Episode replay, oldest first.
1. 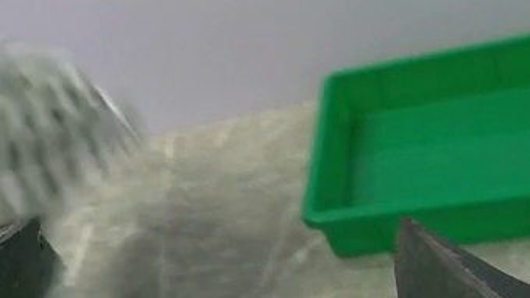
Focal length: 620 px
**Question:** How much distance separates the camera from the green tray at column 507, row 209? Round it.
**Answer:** The camera is 0.48 metres from the green tray at column 507, row 209.

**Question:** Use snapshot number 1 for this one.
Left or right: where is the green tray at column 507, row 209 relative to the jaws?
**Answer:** Should be right.

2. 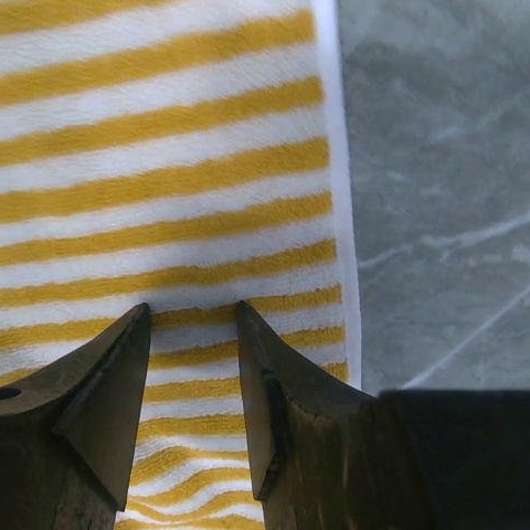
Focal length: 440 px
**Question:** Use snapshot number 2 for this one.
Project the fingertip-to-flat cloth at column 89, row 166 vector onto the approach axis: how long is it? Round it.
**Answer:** Approx. 0.02 metres.

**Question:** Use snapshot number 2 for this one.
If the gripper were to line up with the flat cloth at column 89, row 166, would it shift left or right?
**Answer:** For the flat cloth at column 89, row 166, it's left.

